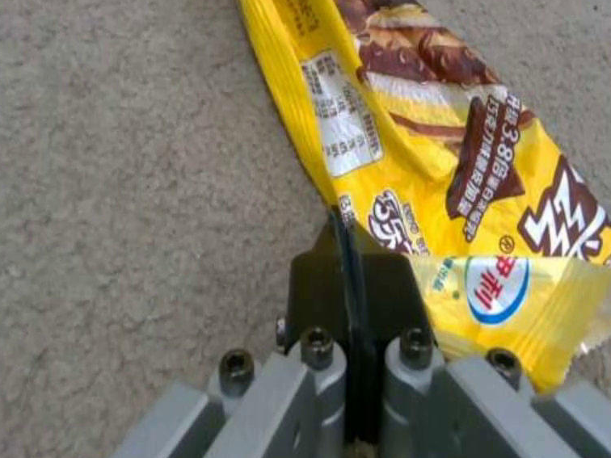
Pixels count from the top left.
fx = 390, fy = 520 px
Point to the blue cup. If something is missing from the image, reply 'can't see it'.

can't see it

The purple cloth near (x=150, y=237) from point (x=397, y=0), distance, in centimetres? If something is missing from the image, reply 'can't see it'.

can't see it

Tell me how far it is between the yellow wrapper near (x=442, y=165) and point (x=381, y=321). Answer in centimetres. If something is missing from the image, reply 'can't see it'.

7.4 centimeters

